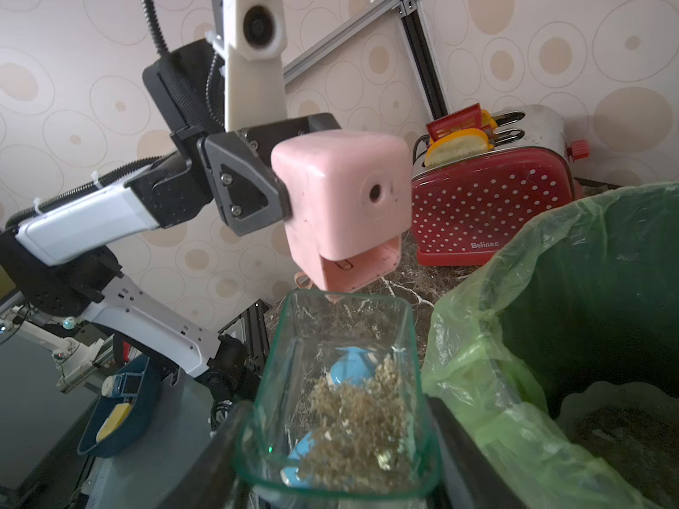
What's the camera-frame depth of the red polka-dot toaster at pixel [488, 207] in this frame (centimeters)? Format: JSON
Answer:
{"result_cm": 45}
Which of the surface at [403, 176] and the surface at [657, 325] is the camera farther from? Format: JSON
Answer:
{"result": "surface at [657, 325]"}
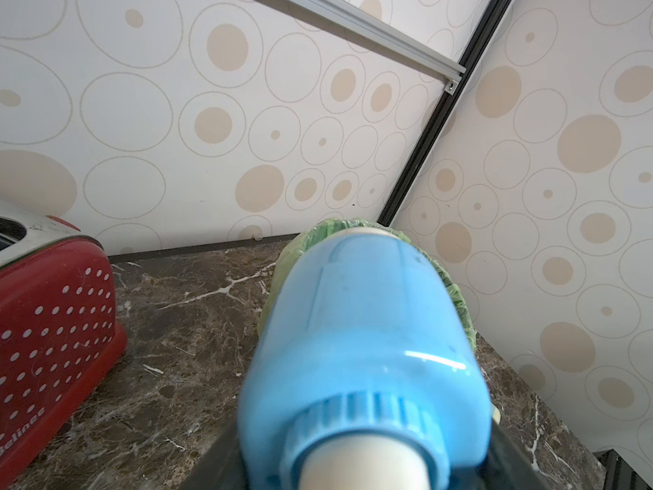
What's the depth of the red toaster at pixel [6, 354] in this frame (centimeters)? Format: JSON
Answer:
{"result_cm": 26}
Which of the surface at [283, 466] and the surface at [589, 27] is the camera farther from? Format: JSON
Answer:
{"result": "surface at [589, 27]"}
